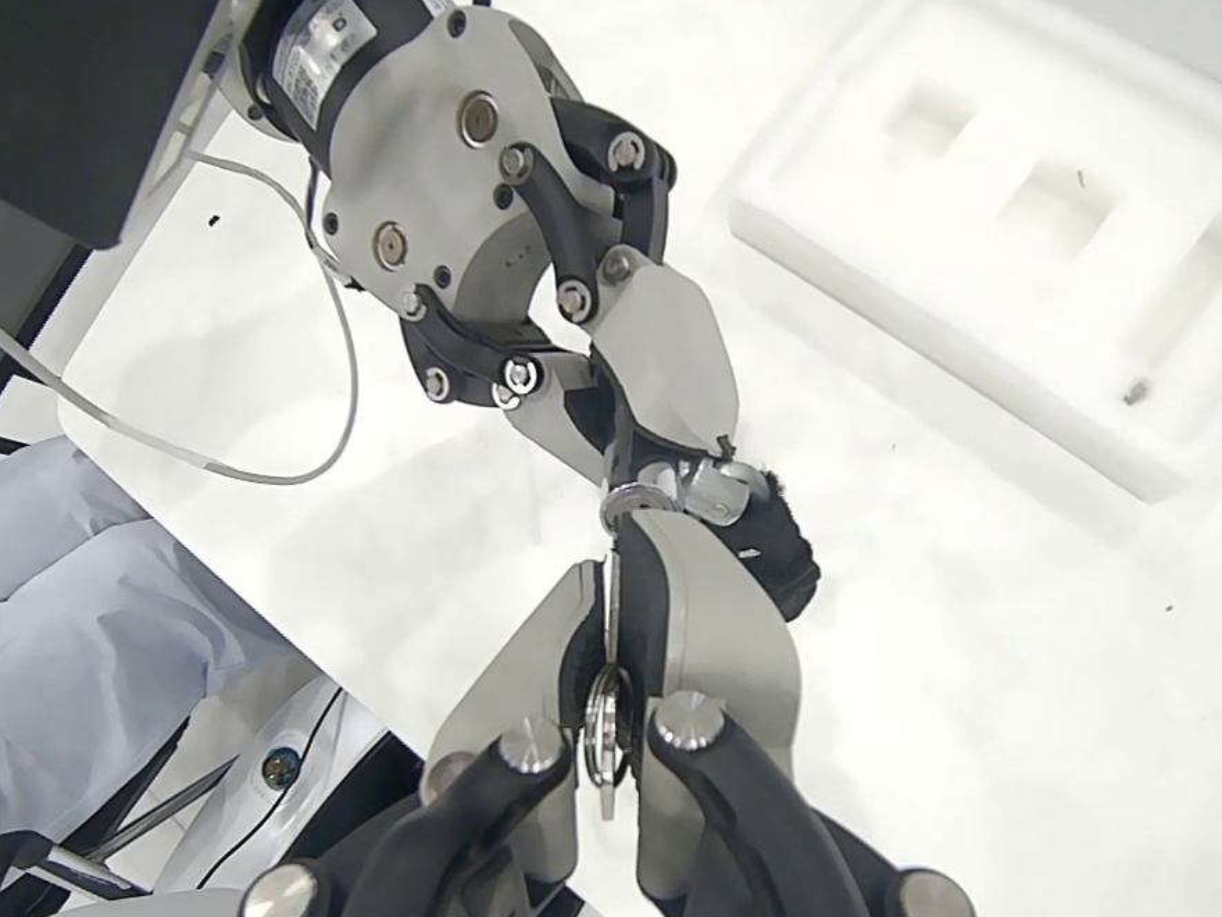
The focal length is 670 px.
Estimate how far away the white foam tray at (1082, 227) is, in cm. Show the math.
True size ≈ 20.8 cm
Edges: (953, 372), (1157, 58)
Size in pixels = √((1157 - 953)² + (372 - 58)²) = 374 px
Distance = focal length × true size / size in pixels = 670 × 20.8 / 374 = 37.3 cm
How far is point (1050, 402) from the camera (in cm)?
35.1
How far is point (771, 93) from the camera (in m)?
0.431
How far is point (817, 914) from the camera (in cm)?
6.5
